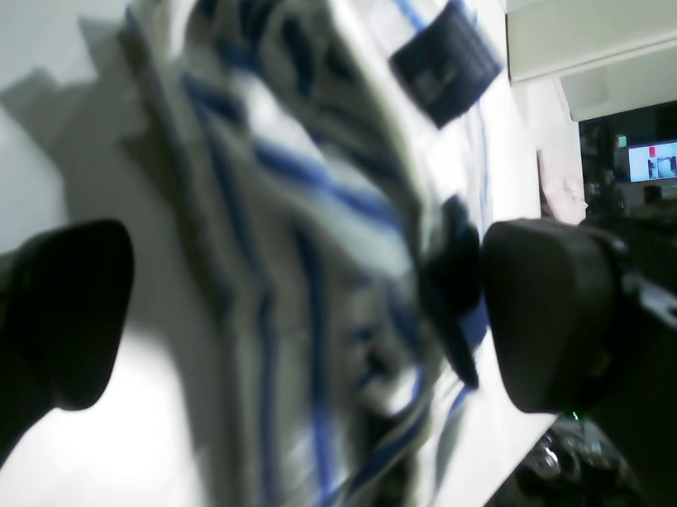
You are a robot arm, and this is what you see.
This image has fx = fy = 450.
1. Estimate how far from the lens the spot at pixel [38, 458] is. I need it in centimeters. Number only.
10.0
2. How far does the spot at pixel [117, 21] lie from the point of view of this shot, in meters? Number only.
0.126
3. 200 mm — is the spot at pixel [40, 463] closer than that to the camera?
yes
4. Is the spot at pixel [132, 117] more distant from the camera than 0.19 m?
no
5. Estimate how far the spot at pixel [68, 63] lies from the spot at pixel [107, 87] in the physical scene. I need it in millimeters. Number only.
11
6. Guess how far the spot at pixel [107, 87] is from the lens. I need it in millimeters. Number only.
122
